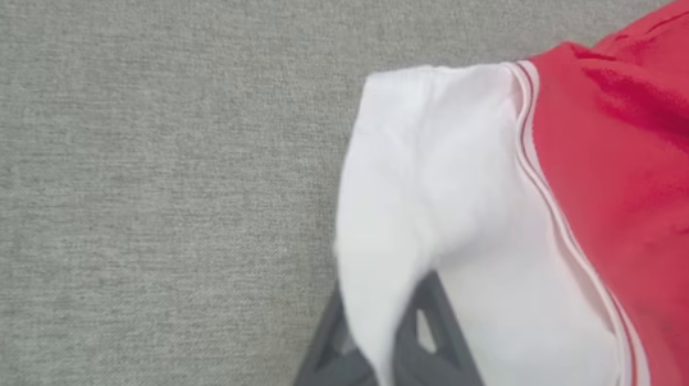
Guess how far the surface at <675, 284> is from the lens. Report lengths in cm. 22.5
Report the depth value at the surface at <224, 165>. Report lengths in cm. 21.7
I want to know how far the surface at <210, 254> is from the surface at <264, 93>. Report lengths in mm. 65
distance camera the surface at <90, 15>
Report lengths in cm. 23.6
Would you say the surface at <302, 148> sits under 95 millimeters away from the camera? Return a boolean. False
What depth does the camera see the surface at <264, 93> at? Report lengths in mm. 233
